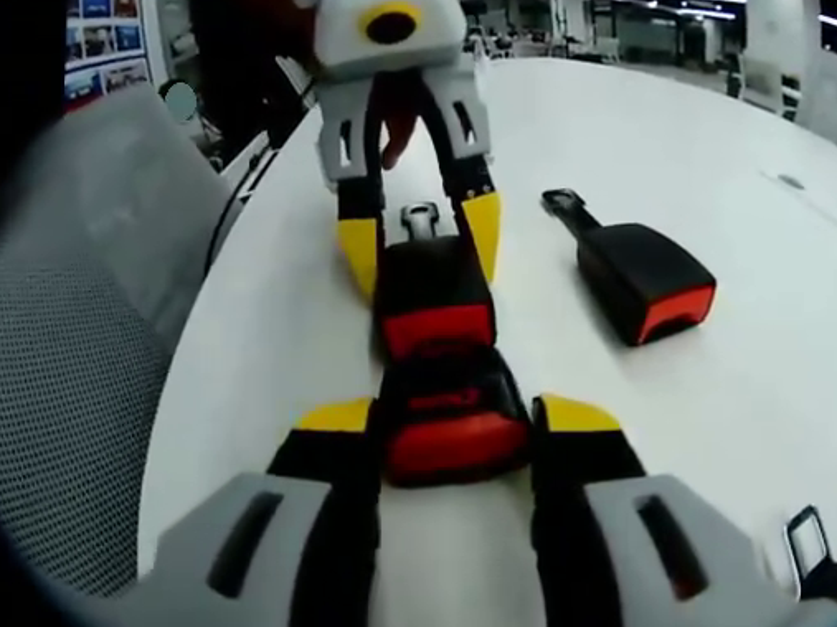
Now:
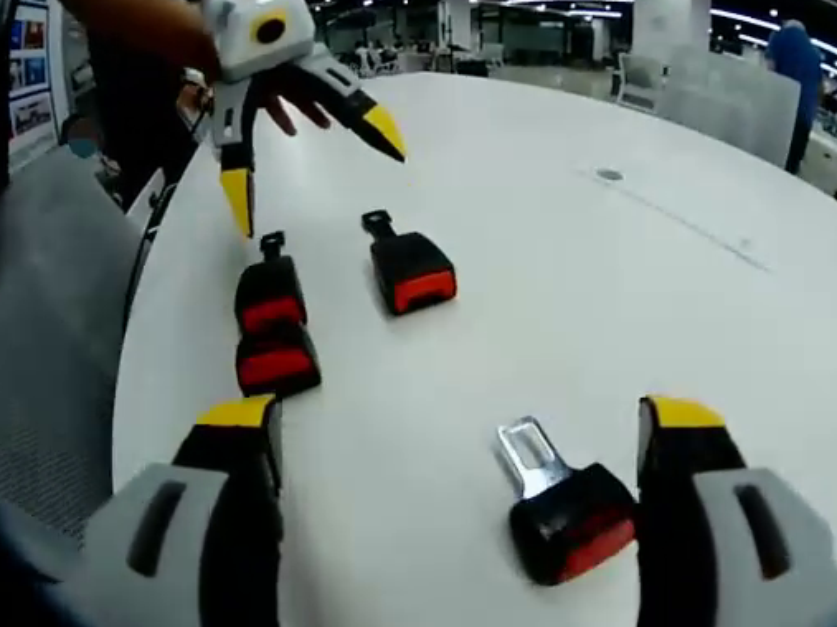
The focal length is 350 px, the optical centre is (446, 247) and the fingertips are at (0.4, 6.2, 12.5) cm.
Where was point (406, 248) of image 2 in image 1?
[648, 249]
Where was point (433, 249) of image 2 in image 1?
[683, 254]
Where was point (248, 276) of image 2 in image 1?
[390, 261]
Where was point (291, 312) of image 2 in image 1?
[477, 334]
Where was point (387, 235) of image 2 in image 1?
[589, 224]
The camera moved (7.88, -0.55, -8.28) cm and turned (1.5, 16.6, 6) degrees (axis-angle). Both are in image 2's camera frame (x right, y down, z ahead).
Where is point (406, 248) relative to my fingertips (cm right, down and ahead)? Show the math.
Match in image 1: (648, 249)
Lens distortion: too large to triangulate
Estimated depth ≈ 25.6 cm
Right of the camera = (x - centre x) · depth / focal length = (406 - 446) · 25.6 / 350 = -2.9 cm
Down from the camera = (y - centre y) · depth / focal length = (248 - 247) · 25.6 / 350 = 0.1 cm
From the fingertips = (right, down, depth) - fingertips = (-2.9, 0.1, 25.6) - (0.4, 6.2, 12.5) = (-3.3, -6.1, 13.1) cm
Between the fingers? no
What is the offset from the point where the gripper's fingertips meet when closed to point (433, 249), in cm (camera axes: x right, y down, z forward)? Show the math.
Match in image 1: (683, 254)
Lens distortion: too large to triangulate
Estimated depth ≈ 25.1 cm
Right of the camera = (x - centre x) · depth / focal length = (433 - 446) · 25.1 / 350 = -0.9 cm
Down from the camera = (y - centre y) · depth / focal length = (249 - 247) · 25.1 / 350 = 0.1 cm
From the fingertips = (right, down, depth) - fingertips = (-0.9, 0.1, 25.1) - (0.4, 6.2, 12.5) = (-1.3, -6.1, 12.6) cm
Between the fingers? no
